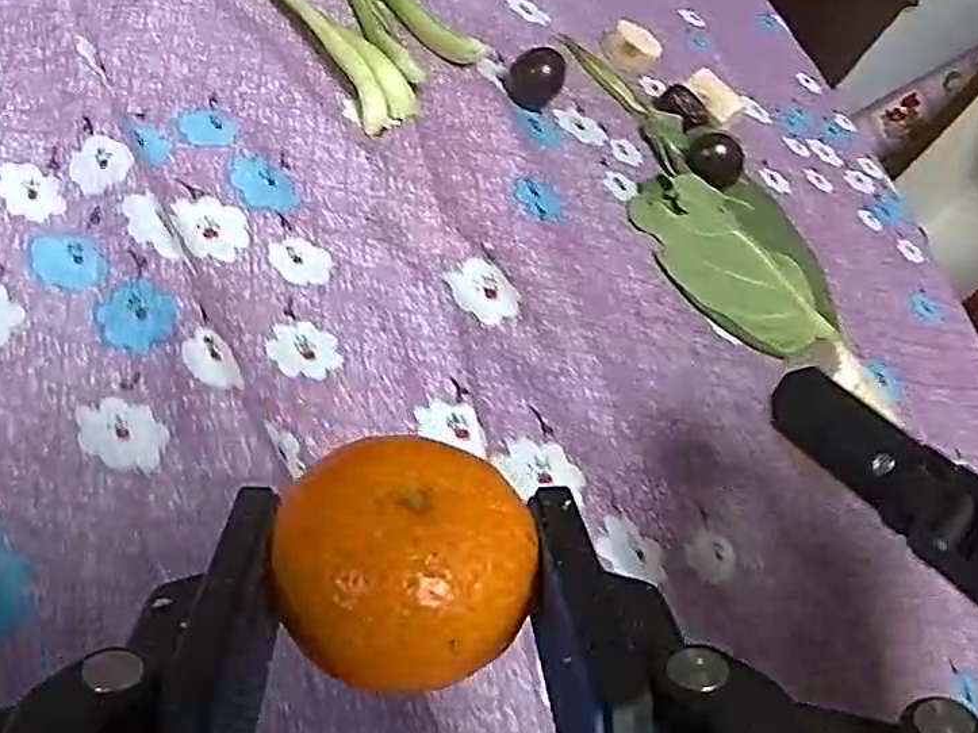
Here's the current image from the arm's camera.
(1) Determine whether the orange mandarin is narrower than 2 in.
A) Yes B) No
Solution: A) Yes
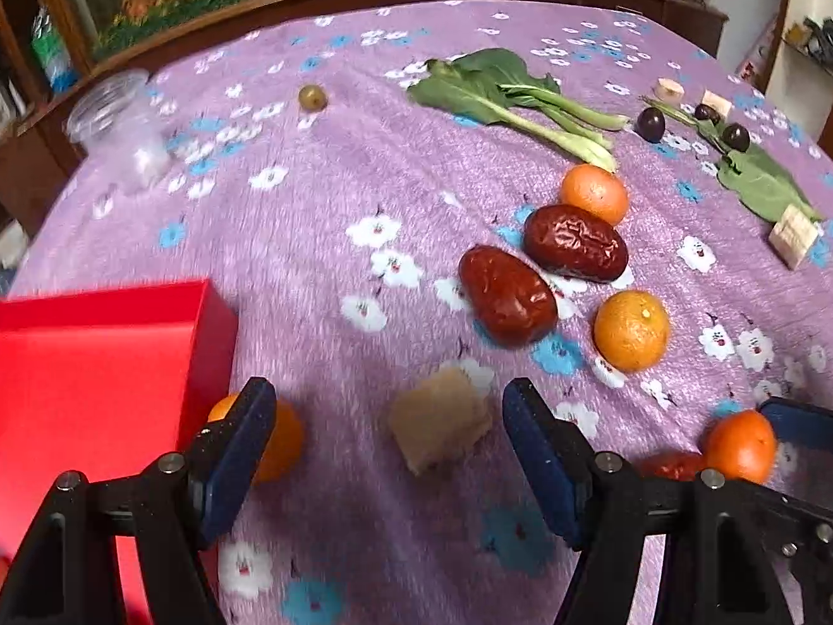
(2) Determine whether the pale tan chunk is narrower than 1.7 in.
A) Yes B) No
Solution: A) Yes
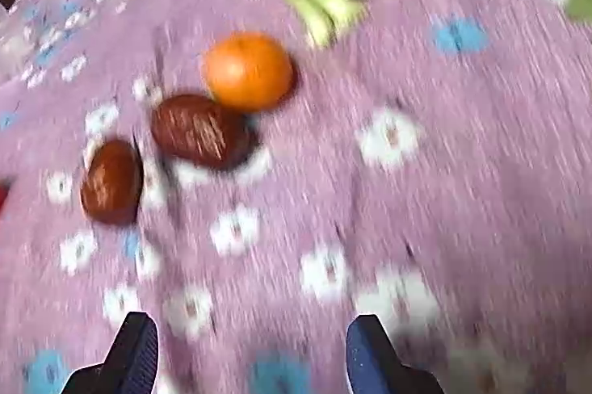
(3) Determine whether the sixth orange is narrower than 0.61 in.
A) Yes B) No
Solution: B) No
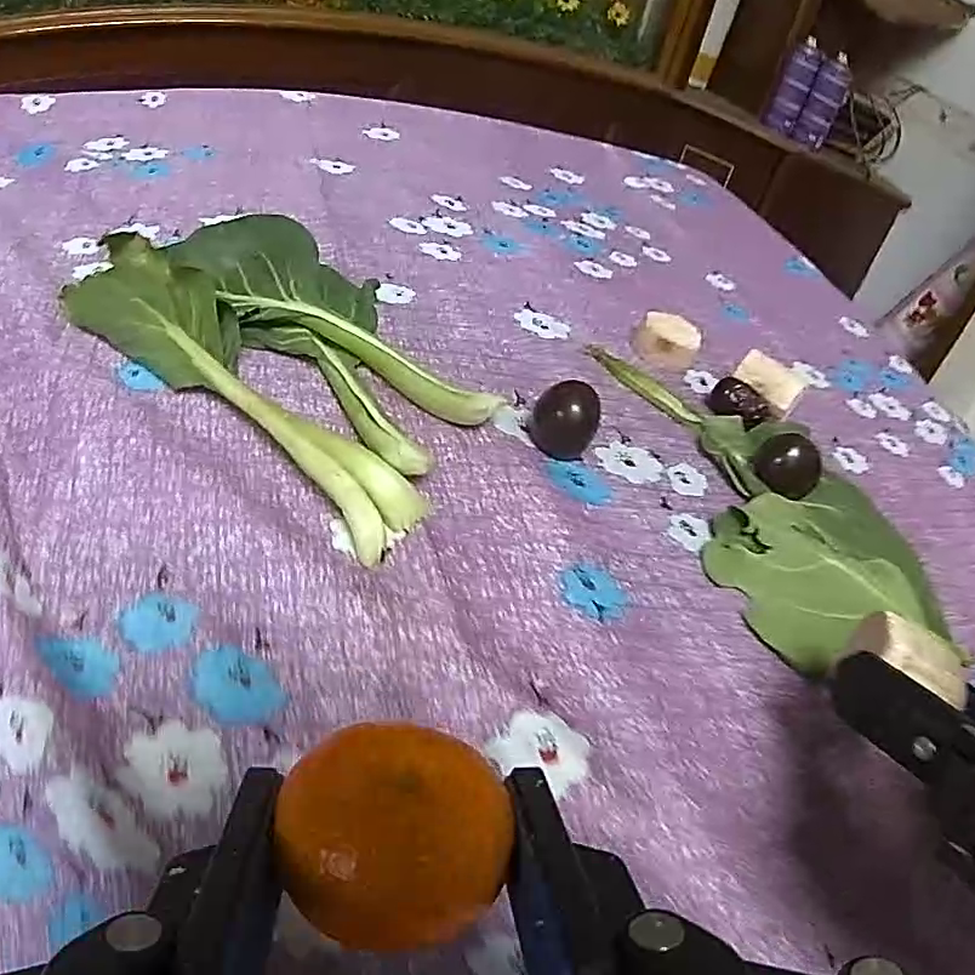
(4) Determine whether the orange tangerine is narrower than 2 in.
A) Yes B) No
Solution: A) Yes
